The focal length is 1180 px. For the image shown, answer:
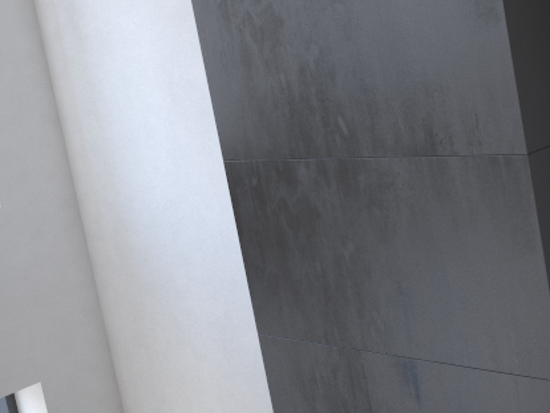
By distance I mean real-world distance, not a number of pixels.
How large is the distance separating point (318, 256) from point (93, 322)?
2.30 m

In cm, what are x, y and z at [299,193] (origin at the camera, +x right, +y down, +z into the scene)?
(9, -5, 443)

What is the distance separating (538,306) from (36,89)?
3.32m

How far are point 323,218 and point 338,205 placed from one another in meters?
0.11

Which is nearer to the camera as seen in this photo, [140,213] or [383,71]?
[383,71]

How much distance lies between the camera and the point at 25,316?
612cm

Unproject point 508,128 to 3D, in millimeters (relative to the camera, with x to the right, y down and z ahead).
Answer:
(714, -241, 3621)

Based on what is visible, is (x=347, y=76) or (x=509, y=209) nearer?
(x=509, y=209)

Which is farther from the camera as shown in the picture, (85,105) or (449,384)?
(85,105)

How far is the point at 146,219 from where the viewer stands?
5.85 meters

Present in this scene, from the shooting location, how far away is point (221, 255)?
546cm

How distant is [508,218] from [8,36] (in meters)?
3.25

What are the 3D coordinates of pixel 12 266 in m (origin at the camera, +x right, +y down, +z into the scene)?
(-1.35, 0.31, 6.07)

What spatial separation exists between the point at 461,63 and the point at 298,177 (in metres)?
0.94

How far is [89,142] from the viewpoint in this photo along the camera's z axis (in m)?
6.06

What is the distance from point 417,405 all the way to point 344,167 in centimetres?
89

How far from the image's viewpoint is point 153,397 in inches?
246

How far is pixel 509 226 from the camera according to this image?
12.2ft

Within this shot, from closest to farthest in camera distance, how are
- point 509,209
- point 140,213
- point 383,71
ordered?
point 509,209, point 383,71, point 140,213

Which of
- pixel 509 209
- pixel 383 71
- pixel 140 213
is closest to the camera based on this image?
pixel 509 209

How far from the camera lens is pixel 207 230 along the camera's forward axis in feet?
18.0

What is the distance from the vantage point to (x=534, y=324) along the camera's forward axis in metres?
3.75

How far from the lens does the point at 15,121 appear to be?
606 cm
